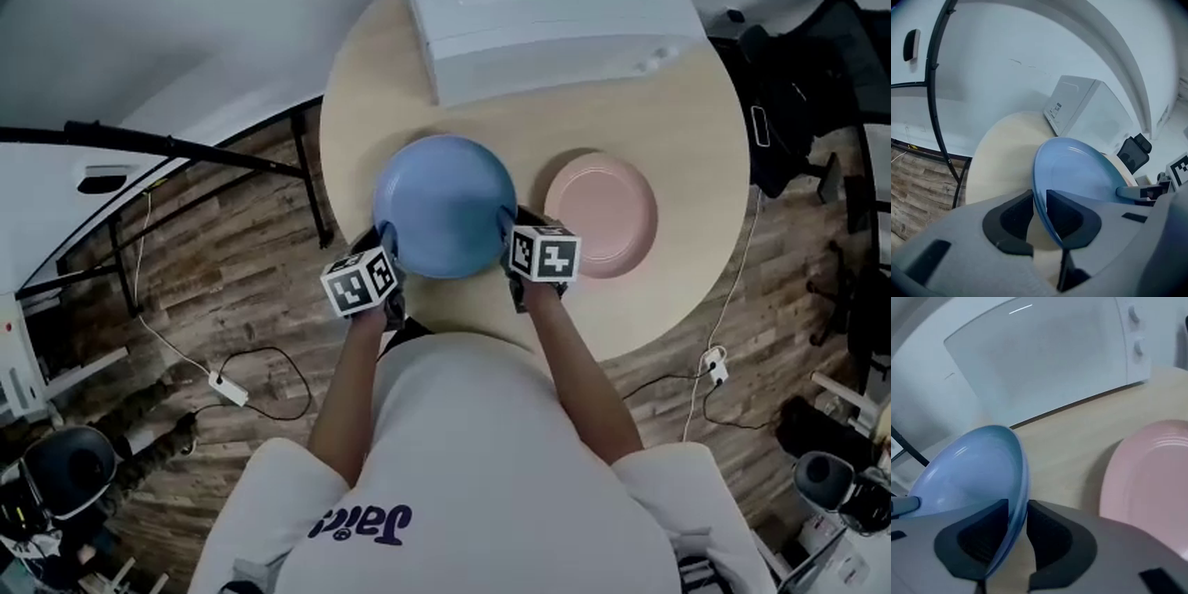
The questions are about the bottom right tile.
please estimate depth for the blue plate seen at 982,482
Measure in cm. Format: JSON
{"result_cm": 14.6}
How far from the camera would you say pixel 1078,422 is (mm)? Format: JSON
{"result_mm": 245}
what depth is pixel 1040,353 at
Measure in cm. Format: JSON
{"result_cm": 19.2}
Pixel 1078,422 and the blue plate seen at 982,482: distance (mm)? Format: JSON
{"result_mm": 212}
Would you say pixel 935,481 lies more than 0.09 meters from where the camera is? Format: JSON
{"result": true}
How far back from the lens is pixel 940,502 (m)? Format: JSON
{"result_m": 0.139}
